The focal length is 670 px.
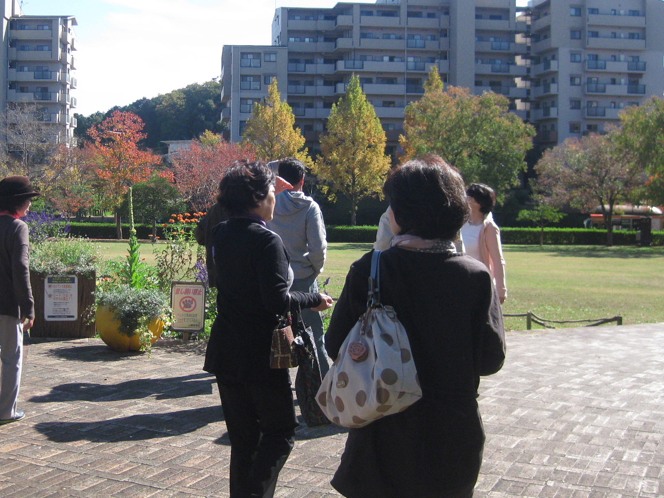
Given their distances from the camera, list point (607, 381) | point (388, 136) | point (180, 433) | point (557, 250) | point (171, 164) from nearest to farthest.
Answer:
point (180, 433)
point (607, 381)
point (557, 250)
point (171, 164)
point (388, 136)

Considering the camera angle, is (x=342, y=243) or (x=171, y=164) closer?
(x=342, y=243)

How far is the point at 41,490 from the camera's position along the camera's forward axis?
12.0ft

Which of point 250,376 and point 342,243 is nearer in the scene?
point 250,376

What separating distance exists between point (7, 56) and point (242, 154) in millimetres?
31080

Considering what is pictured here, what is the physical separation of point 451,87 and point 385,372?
50.7 m

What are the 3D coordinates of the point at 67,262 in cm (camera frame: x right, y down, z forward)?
(-322, 17, 795)

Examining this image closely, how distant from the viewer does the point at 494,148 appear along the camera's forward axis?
44.2 m

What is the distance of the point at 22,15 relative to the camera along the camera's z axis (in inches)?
2506

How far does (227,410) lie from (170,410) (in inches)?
84.7

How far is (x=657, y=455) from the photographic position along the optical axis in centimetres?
469

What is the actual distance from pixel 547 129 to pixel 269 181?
66.7m

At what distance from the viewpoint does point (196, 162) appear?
43.7m

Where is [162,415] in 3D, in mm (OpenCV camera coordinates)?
(-1281, 1254, 5034)

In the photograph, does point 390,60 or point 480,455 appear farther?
point 390,60

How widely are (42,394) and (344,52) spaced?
6194 cm

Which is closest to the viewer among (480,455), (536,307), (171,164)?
(480,455)

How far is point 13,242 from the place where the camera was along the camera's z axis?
178 inches

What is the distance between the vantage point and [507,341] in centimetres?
915

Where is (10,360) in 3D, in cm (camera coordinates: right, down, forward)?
(-229, 80, 466)

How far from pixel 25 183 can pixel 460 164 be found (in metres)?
39.3

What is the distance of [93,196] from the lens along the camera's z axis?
40.2 m

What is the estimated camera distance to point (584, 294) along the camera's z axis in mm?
16760
